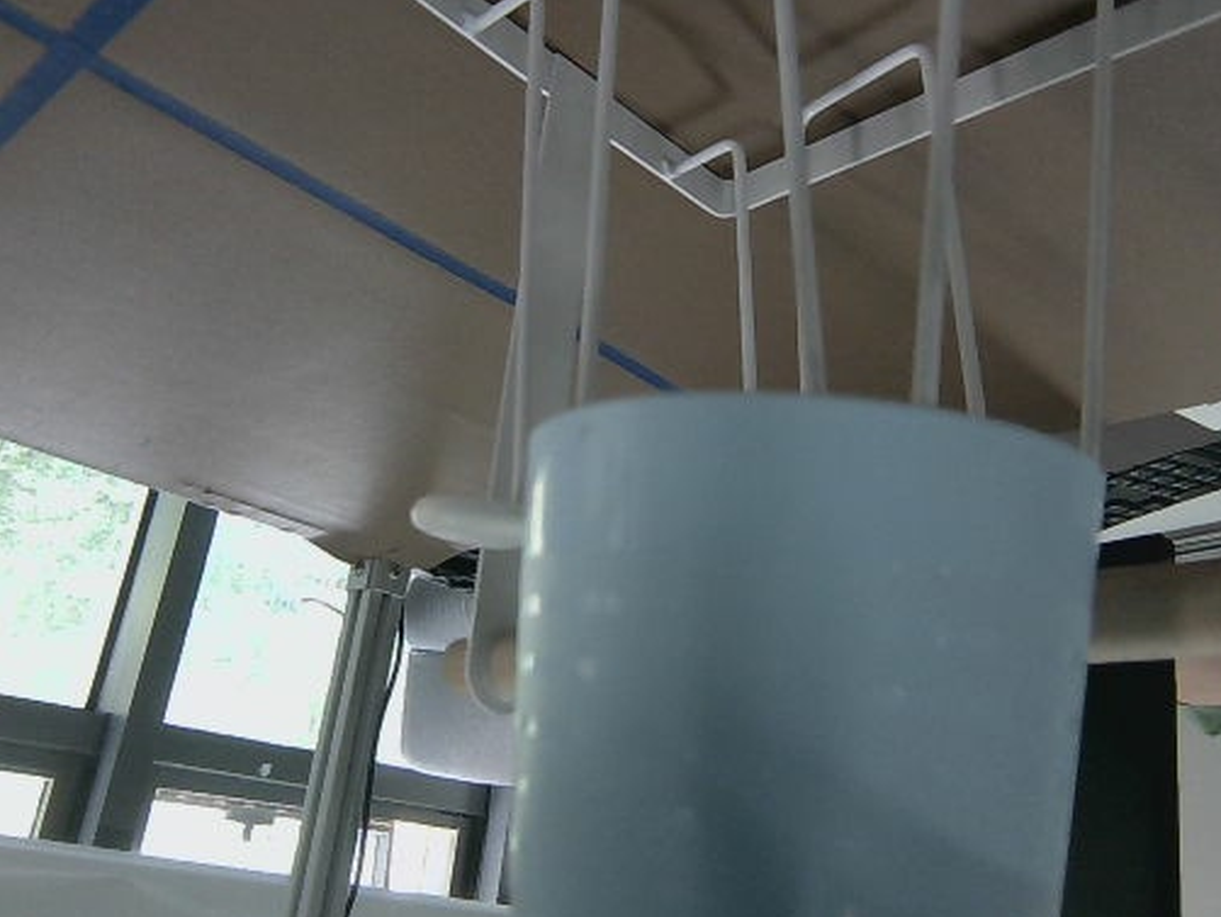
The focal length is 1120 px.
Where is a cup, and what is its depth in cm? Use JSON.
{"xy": [808, 609], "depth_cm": 10.2}
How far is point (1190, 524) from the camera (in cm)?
90.1
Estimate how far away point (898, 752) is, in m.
0.102
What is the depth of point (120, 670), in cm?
200.9
